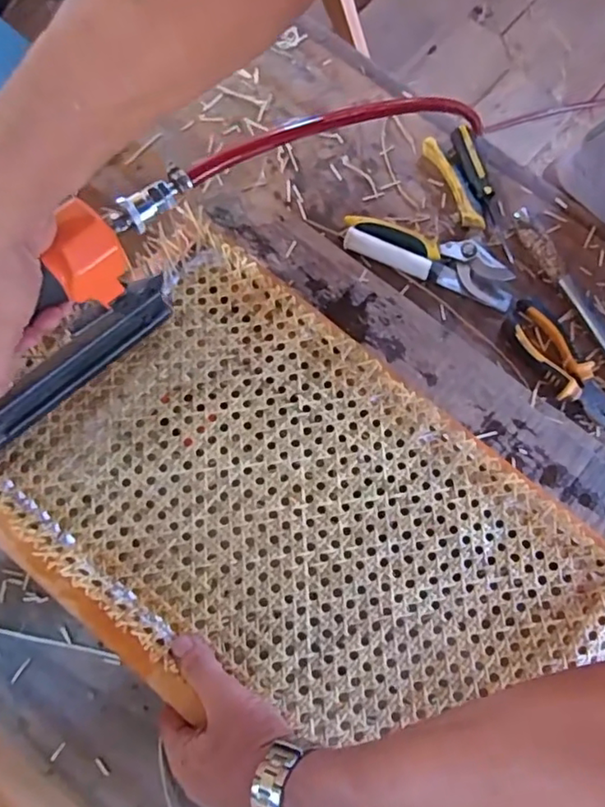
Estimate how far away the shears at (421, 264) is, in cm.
59.9
